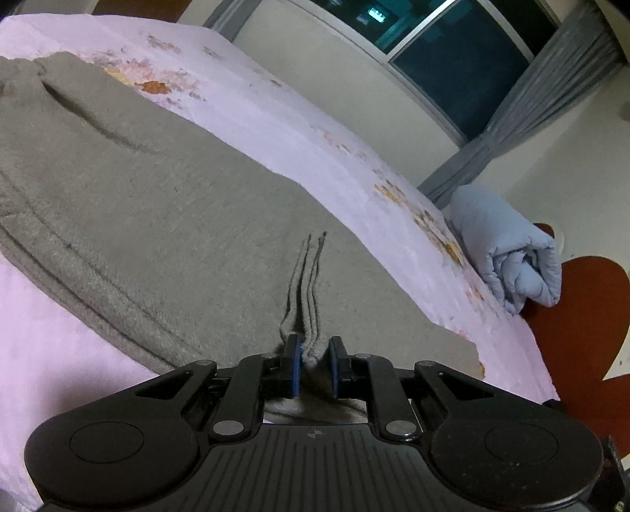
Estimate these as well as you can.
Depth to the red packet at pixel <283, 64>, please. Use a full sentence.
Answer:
I can't answer that: there isn't a red packet in the photo.
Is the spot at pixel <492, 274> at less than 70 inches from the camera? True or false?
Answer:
True.
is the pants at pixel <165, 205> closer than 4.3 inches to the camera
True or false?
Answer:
False.
